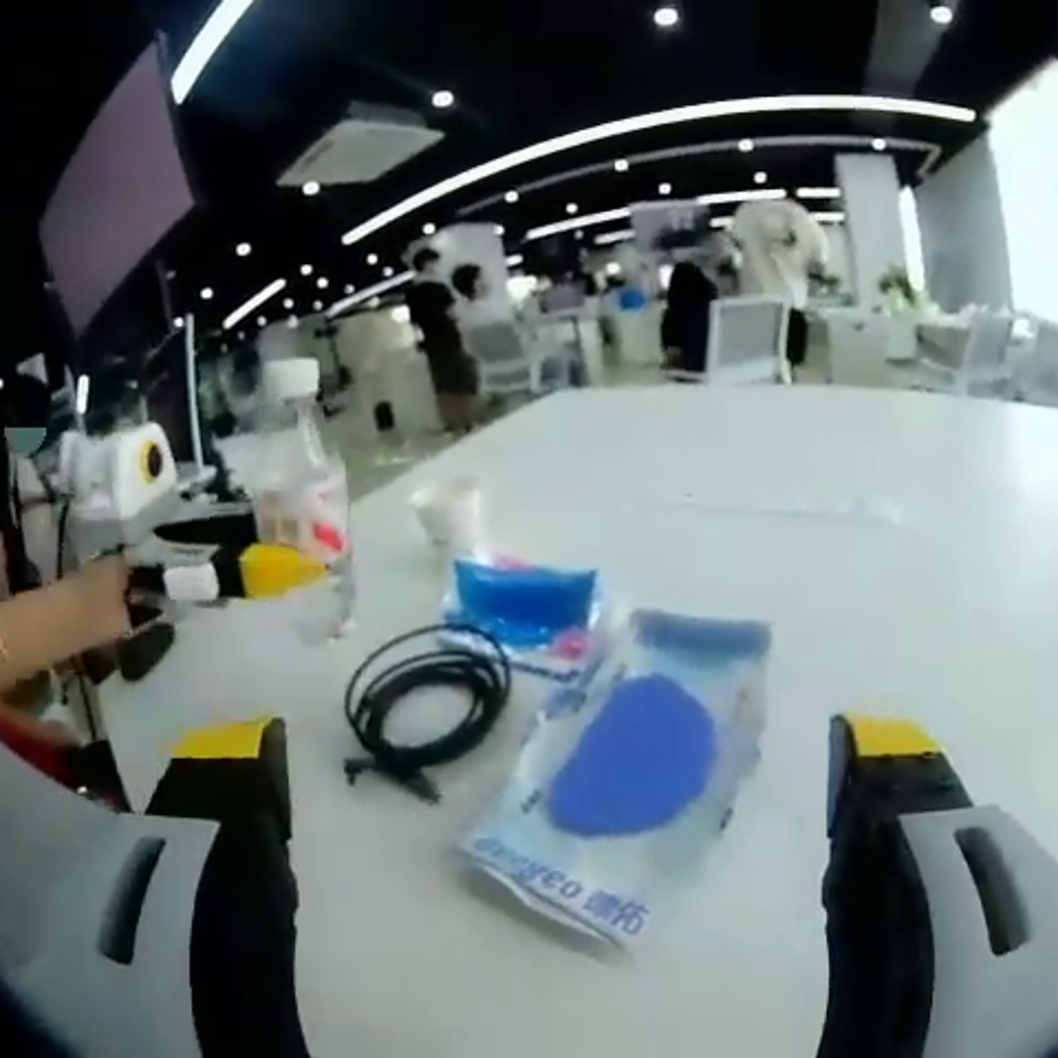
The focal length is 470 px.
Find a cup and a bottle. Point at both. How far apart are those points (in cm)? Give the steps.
Cup: pixel (448, 505), depth ~ 41.6 cm
Bottle: pixel (296, 490), depth ~ 22.7 cm
Offset across the image ~ 4.5 cm
Depth offset = 41.6 - 22.7 = 18.9 cm
Distance = sqrt(offset across the image**2 + depth offset**2) = sqrt(4.5**2 + 18.9**2) = 19.4 cm
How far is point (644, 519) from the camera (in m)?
0.481
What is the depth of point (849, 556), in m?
0.346
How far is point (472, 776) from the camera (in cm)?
23.8
